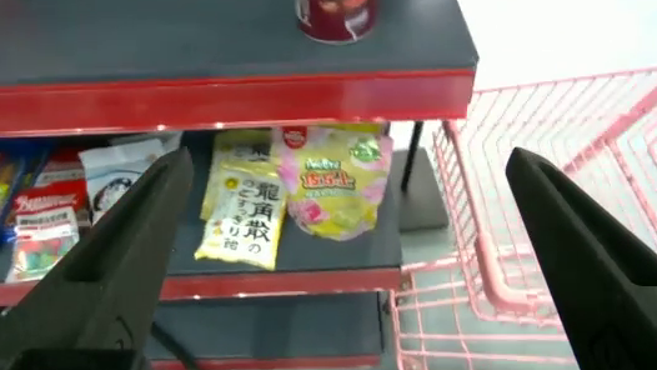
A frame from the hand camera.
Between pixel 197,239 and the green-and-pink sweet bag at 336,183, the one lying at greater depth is pixel 197,239.
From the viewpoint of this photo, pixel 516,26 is 1.845 metres away.
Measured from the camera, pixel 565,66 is 1.693 metres away.
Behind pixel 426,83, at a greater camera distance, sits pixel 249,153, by 0.441 metres.
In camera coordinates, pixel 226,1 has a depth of 0.357 metres.
